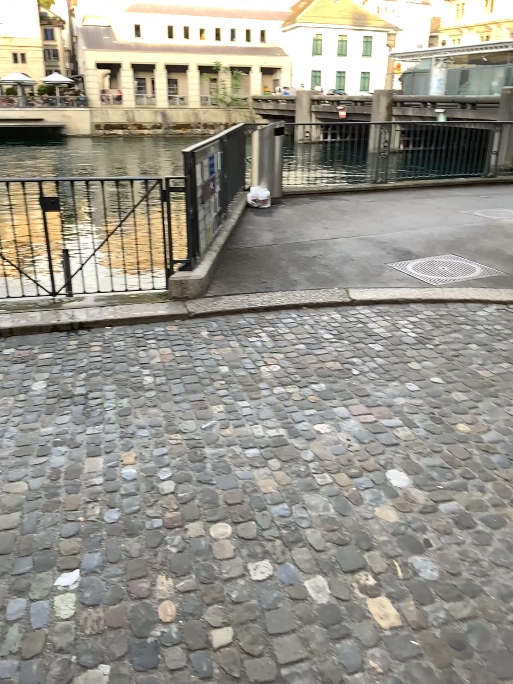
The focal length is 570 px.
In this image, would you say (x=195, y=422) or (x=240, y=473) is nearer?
(x=240, y=473)

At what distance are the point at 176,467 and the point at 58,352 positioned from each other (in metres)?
1.75

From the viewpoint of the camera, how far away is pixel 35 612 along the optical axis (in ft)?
6.03

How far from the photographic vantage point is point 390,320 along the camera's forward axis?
14.7ft

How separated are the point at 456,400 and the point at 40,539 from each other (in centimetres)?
223

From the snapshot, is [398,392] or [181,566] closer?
[181,566]

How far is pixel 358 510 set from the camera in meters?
2.30

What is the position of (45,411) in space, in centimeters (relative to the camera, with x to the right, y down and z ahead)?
(-117, 39, 315)

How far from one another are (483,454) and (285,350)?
1618 mm

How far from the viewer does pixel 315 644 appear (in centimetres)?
171

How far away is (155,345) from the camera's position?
410 cm

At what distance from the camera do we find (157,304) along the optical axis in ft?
15.9

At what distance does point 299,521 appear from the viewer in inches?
88.6

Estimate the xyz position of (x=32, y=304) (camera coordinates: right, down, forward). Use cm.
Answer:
(-188, -30, 477)

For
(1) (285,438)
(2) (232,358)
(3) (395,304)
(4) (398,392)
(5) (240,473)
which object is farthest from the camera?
(3) (395,304)

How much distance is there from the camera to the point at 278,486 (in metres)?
2.47

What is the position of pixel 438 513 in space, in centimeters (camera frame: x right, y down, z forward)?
(72, 69, 227)

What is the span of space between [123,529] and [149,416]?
35.9 inches

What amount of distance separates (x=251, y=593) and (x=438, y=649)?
1.96ft

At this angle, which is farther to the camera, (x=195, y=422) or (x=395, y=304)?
(x=395, y=304)

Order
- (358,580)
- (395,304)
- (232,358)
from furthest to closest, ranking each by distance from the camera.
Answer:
1. (395,304)
2. (232,358)
3. (358,580)

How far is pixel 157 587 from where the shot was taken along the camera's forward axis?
1935 mm

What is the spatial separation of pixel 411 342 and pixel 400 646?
8.55 ft
